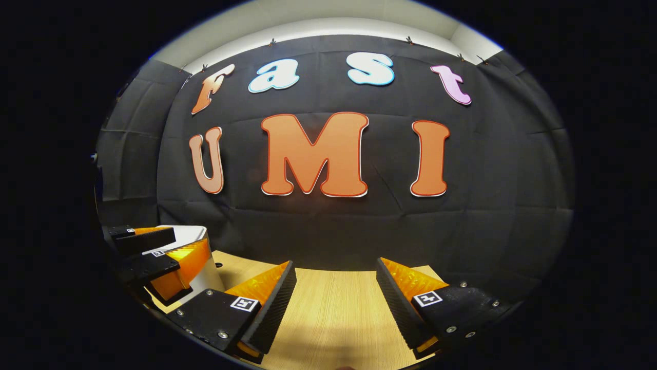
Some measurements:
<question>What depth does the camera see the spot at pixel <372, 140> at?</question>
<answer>48.4 centimetres.</answer>
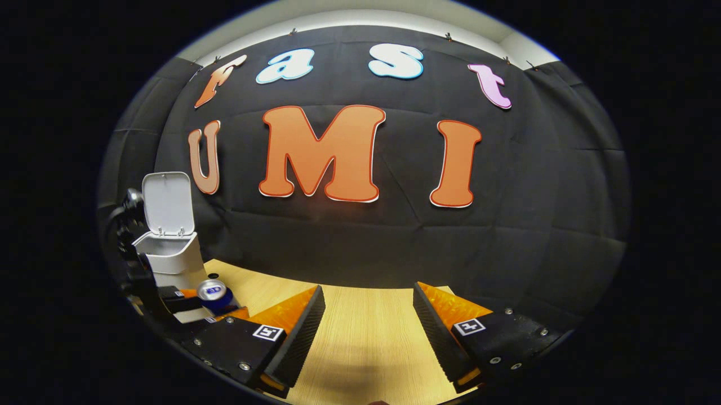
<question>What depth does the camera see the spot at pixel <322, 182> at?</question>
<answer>47.5 centimetres.</answer>
